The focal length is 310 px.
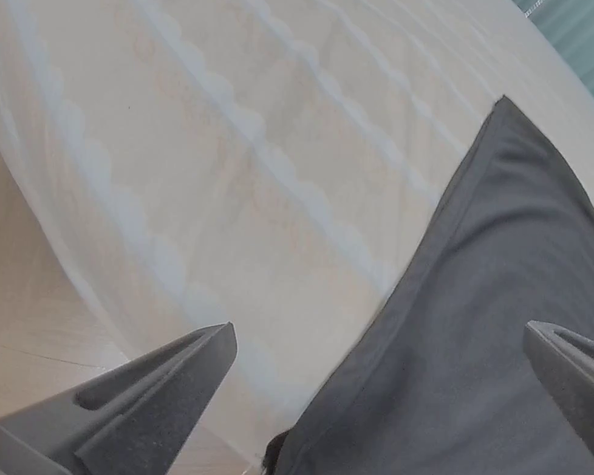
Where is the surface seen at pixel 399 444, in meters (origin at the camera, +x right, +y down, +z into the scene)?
(0.044, 0.104, 0.138)

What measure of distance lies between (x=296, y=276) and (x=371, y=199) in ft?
0.226

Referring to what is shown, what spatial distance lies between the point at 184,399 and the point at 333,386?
8.1cm

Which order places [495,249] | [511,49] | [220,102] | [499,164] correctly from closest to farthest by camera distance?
[220,102] → [495,249] → [499,164] → [511,49]

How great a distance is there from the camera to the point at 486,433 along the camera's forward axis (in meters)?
0.152

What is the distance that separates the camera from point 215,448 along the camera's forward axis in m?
0.135

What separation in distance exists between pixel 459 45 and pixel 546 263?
1.022 feet

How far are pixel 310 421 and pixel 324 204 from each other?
0.355ft

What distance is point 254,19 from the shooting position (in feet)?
0.662

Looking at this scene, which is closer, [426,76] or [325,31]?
[325,31]

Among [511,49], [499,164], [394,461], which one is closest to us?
[394,461]

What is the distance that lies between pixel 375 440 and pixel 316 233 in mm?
106

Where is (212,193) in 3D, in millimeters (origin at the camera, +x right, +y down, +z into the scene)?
(-41, -20, 154)

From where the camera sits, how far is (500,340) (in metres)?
0.178

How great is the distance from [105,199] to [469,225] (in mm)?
223

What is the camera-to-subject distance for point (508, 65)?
1.308 ft

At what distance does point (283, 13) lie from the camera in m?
0.218

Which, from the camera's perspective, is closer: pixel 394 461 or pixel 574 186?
pixel 394 461

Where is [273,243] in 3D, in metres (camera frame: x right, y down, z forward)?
(-0.012, 0.003, 0.157)

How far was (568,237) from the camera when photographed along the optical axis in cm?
25.9

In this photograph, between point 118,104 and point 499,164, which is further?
point 499,164

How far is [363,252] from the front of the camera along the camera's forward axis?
174 mm

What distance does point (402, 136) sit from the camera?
0.720ft
